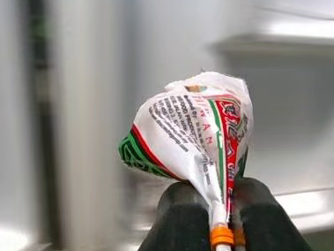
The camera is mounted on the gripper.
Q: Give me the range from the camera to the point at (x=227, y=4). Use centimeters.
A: Close to 38.7 centimeters.
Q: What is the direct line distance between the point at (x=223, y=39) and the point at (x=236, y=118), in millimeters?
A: About 292 millimeters apart.
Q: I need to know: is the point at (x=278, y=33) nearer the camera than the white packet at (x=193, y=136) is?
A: no
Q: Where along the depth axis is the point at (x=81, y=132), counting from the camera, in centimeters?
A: The camera is 37.9 centimeters from the point at (x=81, y=132).
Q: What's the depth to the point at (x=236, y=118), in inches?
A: Depth: 3.9 inches.
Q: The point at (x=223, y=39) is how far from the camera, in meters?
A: Looks like 0.374 meters.
